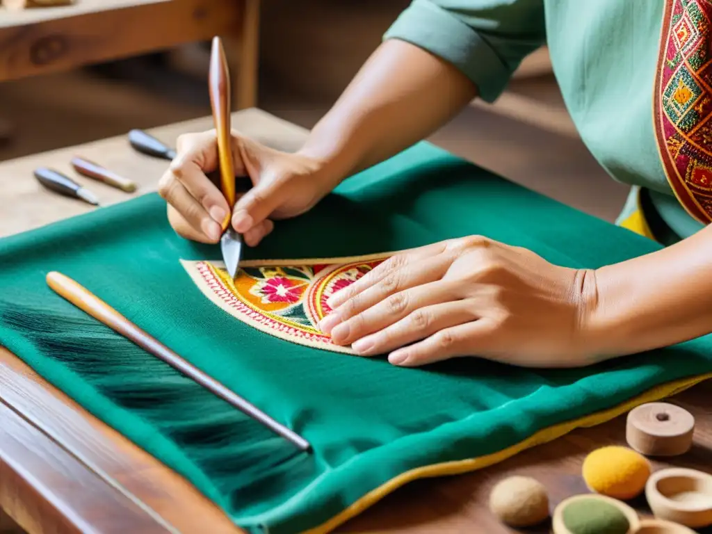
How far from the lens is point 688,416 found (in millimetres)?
598

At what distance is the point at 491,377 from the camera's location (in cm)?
67

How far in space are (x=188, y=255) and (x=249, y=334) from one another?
0.15 meters

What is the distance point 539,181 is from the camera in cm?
258

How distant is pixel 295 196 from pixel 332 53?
2.73m

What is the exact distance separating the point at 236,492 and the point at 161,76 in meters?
2.88

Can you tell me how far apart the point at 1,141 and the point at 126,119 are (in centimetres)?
38

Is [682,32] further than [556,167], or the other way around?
[556,167]

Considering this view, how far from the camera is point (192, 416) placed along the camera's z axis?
0.61 meters

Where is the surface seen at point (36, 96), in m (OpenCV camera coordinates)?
(-1.06, -0.56, 3.08)

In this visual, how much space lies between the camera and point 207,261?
0.81 m

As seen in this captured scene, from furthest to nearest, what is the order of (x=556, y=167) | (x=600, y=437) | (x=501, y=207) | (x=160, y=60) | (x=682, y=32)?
(x=160, y=60) > (x=556, y=167) > (x=501, y=207) > (x=682, y=32) > (x=600, y=437)

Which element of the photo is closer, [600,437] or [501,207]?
[600,437]

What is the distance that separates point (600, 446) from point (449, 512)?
13 centimetres

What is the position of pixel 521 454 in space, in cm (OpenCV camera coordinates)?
(11, 12, 61)

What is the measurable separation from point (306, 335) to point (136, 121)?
228 centimetres

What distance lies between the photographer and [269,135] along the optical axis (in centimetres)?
113

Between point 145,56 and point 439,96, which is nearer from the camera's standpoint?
point 439,96

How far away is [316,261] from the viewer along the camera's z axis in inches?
32.5

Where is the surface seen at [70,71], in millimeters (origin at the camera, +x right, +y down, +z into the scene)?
(-1021, -700, 3314)

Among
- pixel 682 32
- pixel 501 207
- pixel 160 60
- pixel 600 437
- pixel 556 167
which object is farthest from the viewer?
pixel 160 60

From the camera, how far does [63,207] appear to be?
941 mm

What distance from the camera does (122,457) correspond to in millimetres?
585
